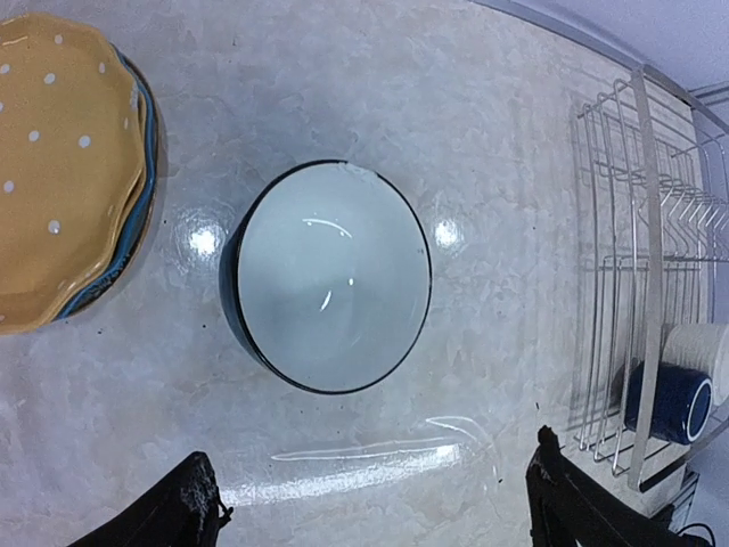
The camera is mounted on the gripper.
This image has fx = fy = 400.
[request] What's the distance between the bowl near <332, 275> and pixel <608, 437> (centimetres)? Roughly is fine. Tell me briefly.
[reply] It comes to 40 centimeters.
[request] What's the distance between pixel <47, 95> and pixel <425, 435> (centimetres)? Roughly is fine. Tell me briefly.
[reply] It comes to 37 centimeters.
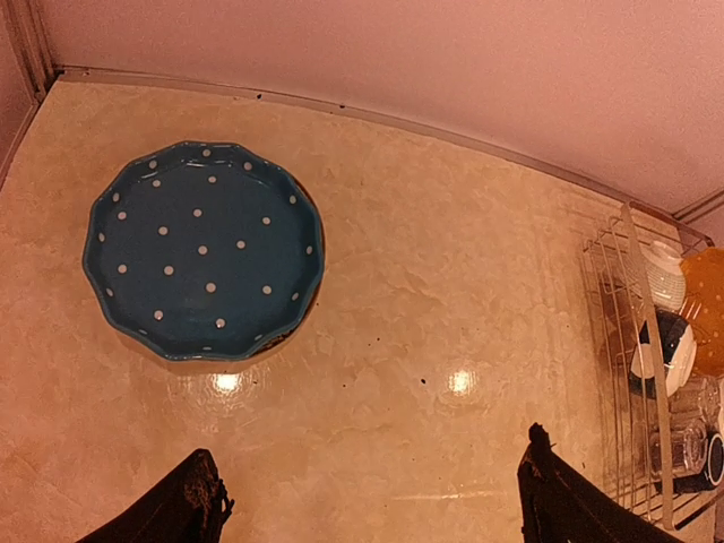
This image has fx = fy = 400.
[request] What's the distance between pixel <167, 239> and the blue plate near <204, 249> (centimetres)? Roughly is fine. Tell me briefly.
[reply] It comes to 3 centimeters.
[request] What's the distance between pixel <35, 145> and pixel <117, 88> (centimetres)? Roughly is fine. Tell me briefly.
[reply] It comes to 11 centimeters.
